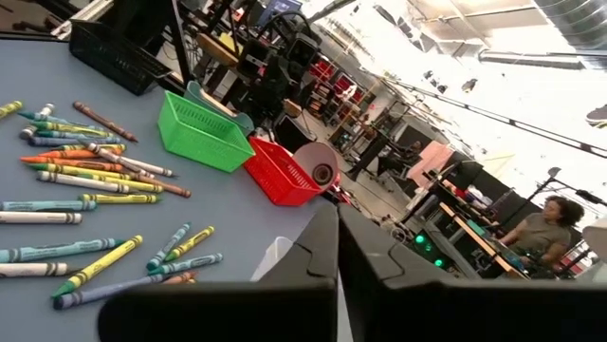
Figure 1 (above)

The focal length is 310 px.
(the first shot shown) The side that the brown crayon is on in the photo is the left.
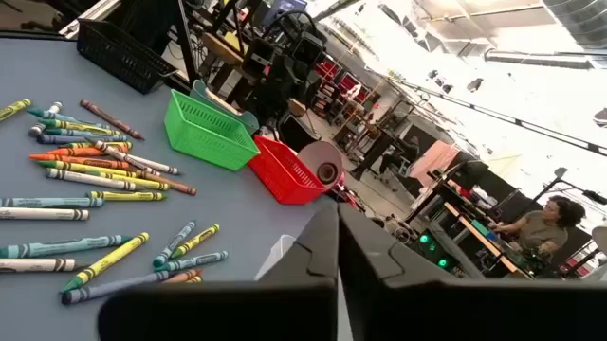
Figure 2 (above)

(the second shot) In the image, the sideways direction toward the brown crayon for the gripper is left.
